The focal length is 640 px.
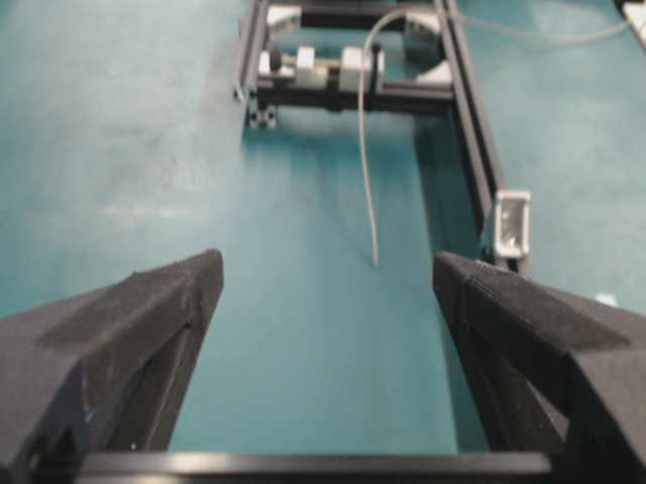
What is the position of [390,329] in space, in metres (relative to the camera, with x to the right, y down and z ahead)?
(0.046, 0.054, 0.375)

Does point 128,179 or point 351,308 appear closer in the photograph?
point 351,308

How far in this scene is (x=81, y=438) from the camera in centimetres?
9.0

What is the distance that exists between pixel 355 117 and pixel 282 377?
24.8cm

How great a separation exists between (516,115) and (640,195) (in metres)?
0.12

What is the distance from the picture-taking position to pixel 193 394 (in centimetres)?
34.0

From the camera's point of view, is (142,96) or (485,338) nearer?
(485,338)

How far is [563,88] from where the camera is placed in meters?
0.56

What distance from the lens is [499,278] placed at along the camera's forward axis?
0.14 meters

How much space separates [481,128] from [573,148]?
0.10 meters

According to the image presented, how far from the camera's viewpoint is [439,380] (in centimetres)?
35.1

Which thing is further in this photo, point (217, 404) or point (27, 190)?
point (27, 190)

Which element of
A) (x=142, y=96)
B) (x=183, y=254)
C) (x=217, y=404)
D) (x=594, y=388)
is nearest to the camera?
(x=594, y=388)

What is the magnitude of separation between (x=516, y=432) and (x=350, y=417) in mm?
218

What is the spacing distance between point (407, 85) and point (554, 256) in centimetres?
16.6

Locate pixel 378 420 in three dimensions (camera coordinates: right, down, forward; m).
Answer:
(0.034, 0.095, 0.333)

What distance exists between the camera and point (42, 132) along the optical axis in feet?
1.61

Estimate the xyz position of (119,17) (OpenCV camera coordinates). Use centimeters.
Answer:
(-18.6, -21.3, 62.1)

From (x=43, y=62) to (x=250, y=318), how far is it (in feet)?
1.11

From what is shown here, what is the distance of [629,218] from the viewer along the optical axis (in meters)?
0.45

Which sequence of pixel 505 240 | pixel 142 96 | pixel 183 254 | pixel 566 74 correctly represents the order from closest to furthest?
pixel 505 240 → pixel 183 254 → pixel 142 96 → pixel 566 74

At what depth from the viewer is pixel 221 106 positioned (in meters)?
0.52

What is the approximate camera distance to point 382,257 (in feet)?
1.36
